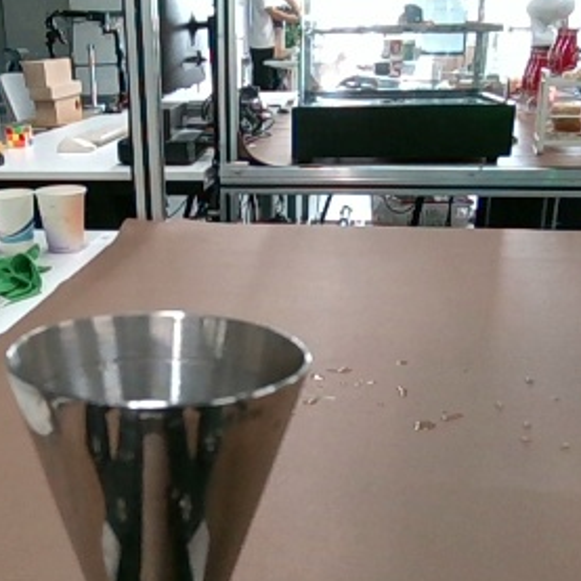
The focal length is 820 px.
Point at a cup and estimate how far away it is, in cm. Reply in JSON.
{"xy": [59, 200], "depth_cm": 115.6}
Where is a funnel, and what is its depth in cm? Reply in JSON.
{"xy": [156, 414], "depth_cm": 11.0}
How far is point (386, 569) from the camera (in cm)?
46.4
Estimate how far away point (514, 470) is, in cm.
56.1
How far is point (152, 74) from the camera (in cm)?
121.4
